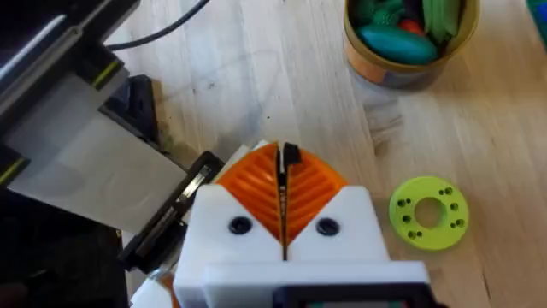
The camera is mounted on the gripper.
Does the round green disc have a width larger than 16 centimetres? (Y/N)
N.
